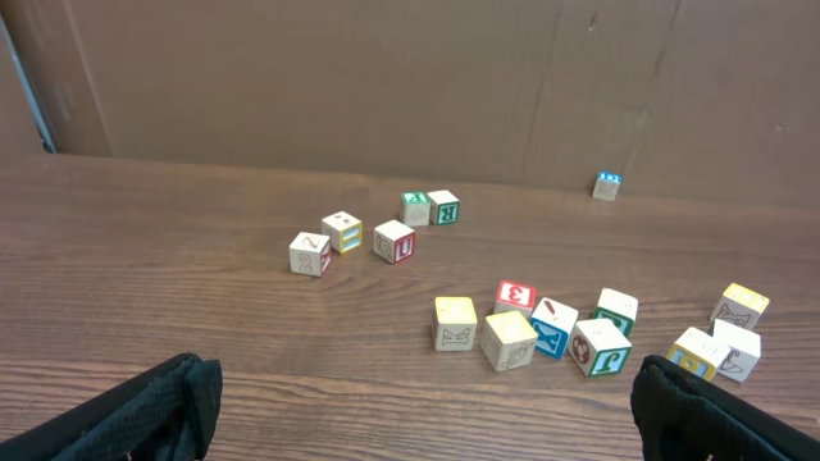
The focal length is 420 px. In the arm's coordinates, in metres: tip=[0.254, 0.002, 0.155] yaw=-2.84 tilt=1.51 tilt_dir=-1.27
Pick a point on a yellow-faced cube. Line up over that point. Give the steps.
Yellow-faced cube: at (454, 318)
Going straight down, the gripper lands: below the picture
Offset right in the picture ≈ 0.045 m
Offset up in the picture ≈ 0.177 m
Picture right, in the arm's axes = (cos(yaw), sin(yaw)) = (cos(-2.84), sin(-2.84)) = (-0.955, -0.297)
Picture up, in the arm's axes = (-sin(yaw), cos(yaw)) = (0.297, -0.955)
Move = offset right × picture right + offset up × picture up = 0.045 × (-0.955, -0.297) + 0.177 × (0.297, -0.955) = (0.010, -0.182) m
Goal = tip + move = (0.254, 0.002) + (0.010, -0.182) = (0.264, -0.180) m
Length of the move = √(0.010² + (-0.182)²) = 0.182 m
Lined up before the move (within 0.02 m)? 0.182 ≥ 0.02, so no
